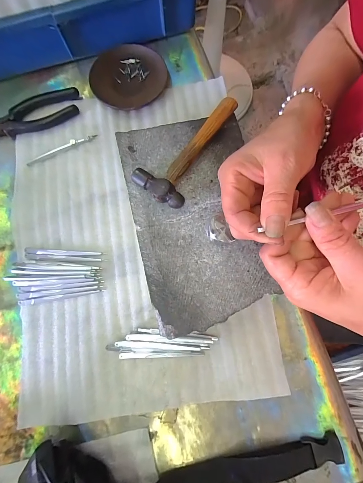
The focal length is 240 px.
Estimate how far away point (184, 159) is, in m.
0.268
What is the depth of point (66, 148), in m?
0.343
